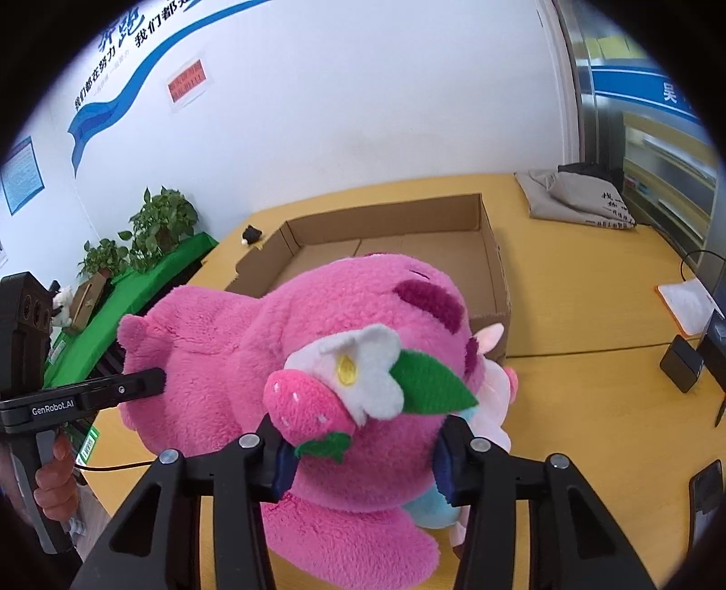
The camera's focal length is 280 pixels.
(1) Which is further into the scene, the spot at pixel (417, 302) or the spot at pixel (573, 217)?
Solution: the spot at pixel (573, 217)
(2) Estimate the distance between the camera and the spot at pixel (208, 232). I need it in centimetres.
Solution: ~126.4 cm
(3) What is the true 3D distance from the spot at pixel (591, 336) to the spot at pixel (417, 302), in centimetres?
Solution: ~34.3 cm
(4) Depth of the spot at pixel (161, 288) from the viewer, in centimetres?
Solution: ~102.3 cm
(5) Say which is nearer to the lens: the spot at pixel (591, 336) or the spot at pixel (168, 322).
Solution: the spot at pixel (168, 322)
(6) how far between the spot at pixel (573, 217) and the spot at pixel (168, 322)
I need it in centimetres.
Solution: ~73.1 cm
